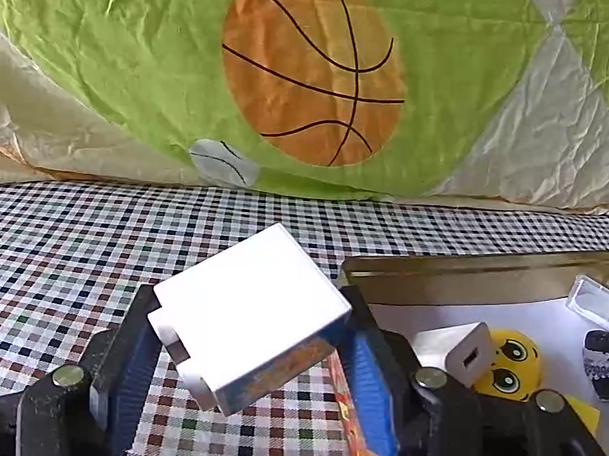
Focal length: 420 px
How wide does the white block at (247,318) measure?
Looks like 1.6 inches.

Which has the larger distance to the camera, the white block at (247,318) or the gold tin tray?
I'd go with the gold tin tray.

